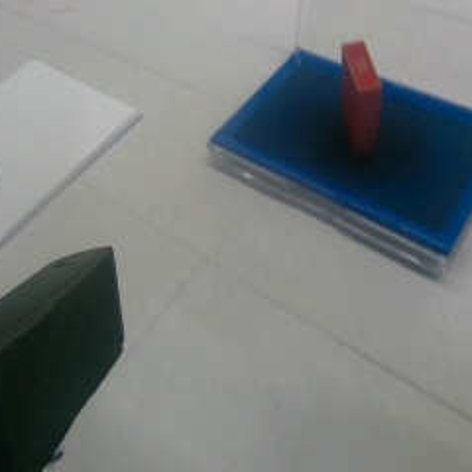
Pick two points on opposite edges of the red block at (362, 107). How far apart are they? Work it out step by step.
True size ≈ 5.0 cm
Edges: (362, 42), (362, 156)
Apparent size = 156 − 42 = 114 px
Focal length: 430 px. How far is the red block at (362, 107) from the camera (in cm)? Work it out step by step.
Depth = focal length × true size / apparent size = 430 × 5.0 / 114 = 18.9 cm
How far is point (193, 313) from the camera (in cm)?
19.3
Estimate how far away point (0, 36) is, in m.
0.326
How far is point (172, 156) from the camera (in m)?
0.243
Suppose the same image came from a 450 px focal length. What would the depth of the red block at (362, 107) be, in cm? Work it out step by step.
Depth = focal length × true size / apparent size = 450 × 5.0 / 114 = 19.7 cm
